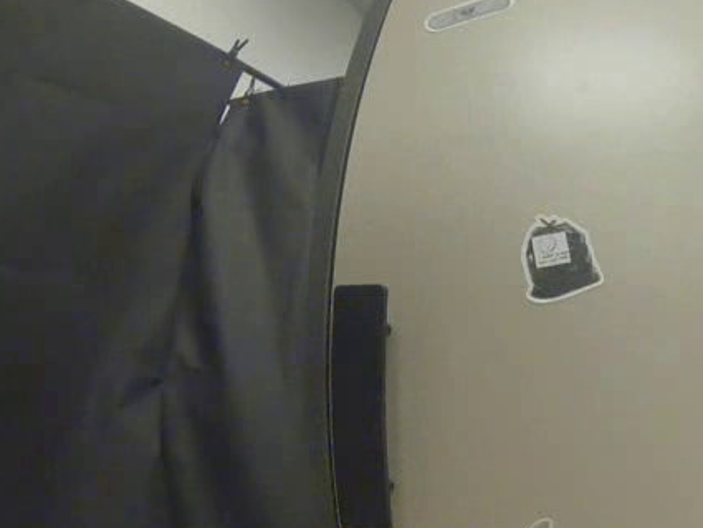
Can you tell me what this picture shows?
It shows a beige surface with a dark edge and a few stickers on it, one of them looking like a tied black bag, next to dark curtains hanging on the left.
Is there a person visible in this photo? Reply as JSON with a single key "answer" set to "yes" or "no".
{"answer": "no"}
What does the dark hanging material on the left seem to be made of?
It seems to be made of fabric.
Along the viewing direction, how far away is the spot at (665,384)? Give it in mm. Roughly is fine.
211 millimetres
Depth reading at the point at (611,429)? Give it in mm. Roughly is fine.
218 millimetres
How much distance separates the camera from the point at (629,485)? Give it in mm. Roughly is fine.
208 millimetres
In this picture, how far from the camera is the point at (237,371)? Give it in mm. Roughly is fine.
1089 millimetres
